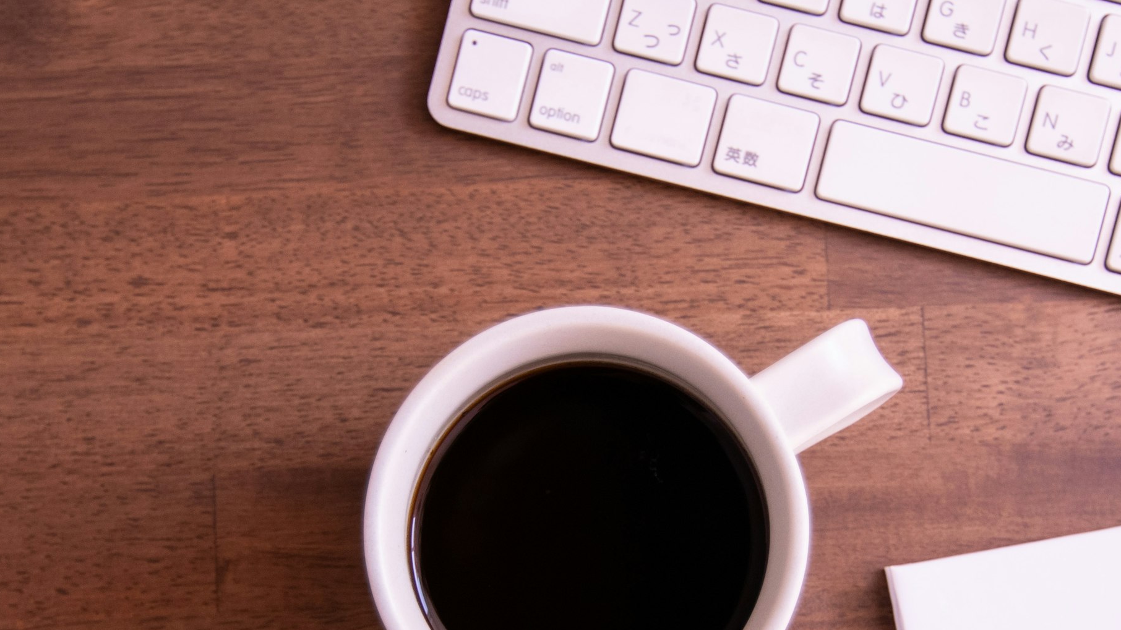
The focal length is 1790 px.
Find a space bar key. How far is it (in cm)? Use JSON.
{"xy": [962, 191], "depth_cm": 40.2}
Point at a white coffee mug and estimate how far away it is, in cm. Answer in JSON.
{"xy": [685, 362], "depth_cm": 33.9}
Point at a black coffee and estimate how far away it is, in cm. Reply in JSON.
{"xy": [587, 540], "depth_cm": 36.4}
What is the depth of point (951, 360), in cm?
40.8
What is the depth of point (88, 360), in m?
0.41
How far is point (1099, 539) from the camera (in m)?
0.40
